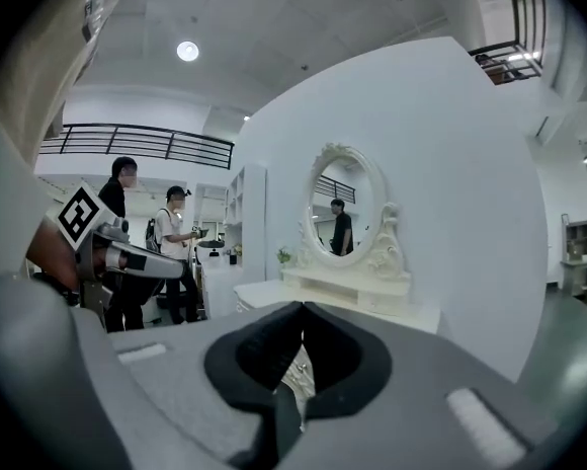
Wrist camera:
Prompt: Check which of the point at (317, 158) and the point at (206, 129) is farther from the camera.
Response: The point at (206, 129), I'd say.

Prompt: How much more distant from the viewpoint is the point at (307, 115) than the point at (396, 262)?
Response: Estimated 55.2cm.

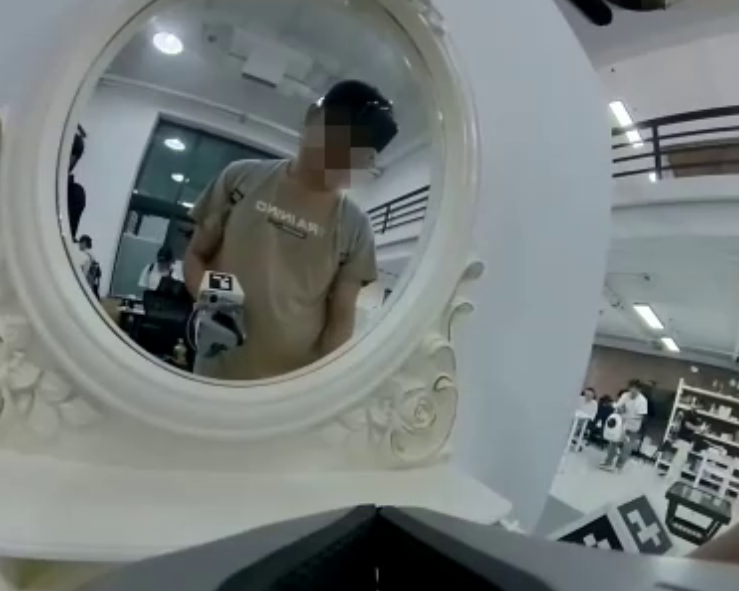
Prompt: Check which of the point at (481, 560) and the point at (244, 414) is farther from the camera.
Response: The point at (244, 414), I'd say.

